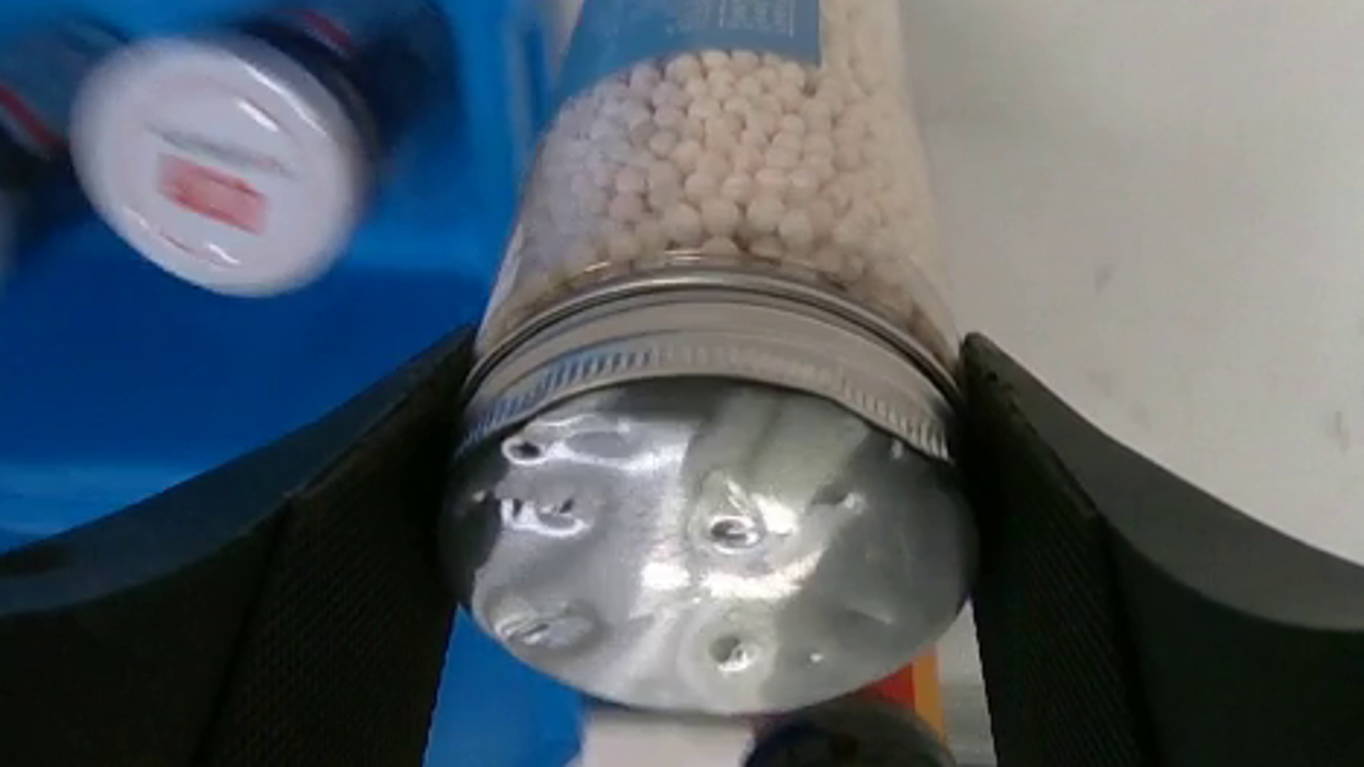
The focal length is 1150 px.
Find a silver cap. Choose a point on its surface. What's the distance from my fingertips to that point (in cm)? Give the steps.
Where the fingertips would meet: at (721, 357), depth: about 14.9 cm
Silver cap: at (700, 526), depth: about 11.1 cm
Ahead = object depth - fingertip depth = 11.1 - 14.9 = -3.8 cm
Right of the fingertips: about 0.0 cm
Down from the fingertips: about 1.2 cm
Straight-line distance = sqrt(ahead^2 + right^2 + down^2) = sqrt((-3.8)^2 + 0.0^2 + 1.2^2) = 4.0 cm
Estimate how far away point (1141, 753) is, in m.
0.075
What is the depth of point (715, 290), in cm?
11.4
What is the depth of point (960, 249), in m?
0.367
